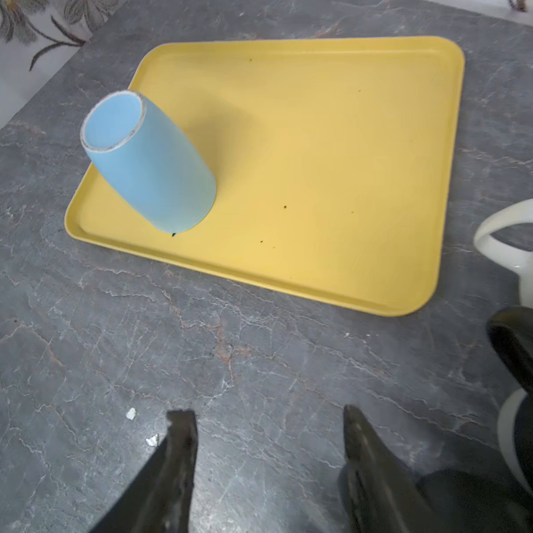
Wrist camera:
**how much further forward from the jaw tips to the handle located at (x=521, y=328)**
5.4 centimeters

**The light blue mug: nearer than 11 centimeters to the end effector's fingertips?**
No

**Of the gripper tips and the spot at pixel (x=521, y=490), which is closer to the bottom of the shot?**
The spot at pixel (x=521, y=490)

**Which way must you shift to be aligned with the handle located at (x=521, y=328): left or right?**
Right

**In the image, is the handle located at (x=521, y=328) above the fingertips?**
Yes

